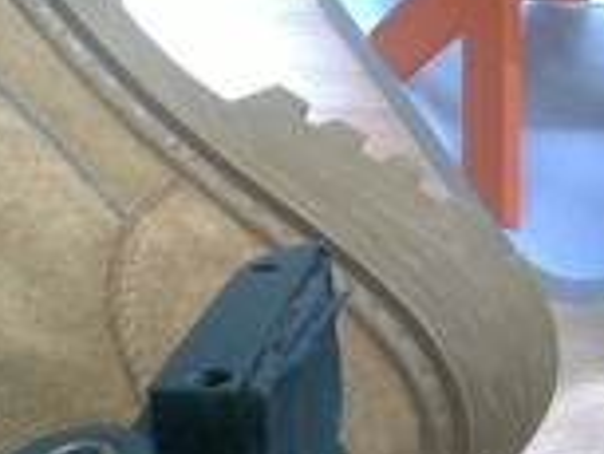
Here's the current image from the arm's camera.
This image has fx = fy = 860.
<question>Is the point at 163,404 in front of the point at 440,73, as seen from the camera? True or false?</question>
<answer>True.</answer>
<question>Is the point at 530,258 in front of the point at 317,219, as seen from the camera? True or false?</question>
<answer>False.</answer>
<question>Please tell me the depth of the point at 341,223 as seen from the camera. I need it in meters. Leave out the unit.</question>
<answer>0.182</answer>
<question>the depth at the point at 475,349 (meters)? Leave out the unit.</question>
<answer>0.176</answer>
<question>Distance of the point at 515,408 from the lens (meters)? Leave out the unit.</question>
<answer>0.184</answer>
